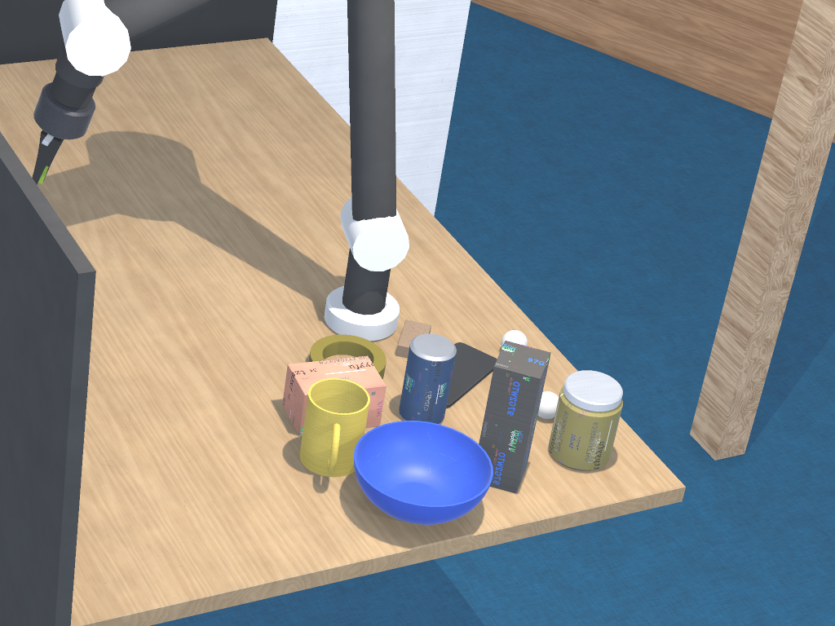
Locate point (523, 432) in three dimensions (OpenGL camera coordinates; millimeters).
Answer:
(142, -161, -2890)

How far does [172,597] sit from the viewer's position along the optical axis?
8.751 feet

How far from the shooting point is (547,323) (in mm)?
4847

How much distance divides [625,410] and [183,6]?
2027 mm

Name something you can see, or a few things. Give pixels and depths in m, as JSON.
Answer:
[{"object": "bowl", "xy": [421, 471], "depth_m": 2.940}, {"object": "ball", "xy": [548, 405], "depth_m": 3.079}]

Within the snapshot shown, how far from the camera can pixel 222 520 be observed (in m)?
2.806

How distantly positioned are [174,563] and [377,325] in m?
0.611

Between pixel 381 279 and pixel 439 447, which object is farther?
pixel 381 279

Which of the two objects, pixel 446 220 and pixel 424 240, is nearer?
pixel 424 240

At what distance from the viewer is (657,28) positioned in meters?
5.956

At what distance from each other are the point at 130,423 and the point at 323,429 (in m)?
0.280

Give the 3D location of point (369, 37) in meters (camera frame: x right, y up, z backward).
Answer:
(-0.065, 0.378, -2.943)

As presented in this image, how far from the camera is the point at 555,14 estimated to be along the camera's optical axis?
6.112 metres

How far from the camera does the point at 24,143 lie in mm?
3555

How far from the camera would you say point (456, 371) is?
3.160 meters

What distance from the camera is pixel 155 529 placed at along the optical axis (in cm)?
277.2

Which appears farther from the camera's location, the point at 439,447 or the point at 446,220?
the point at 446,220

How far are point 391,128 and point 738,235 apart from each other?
2.415 m
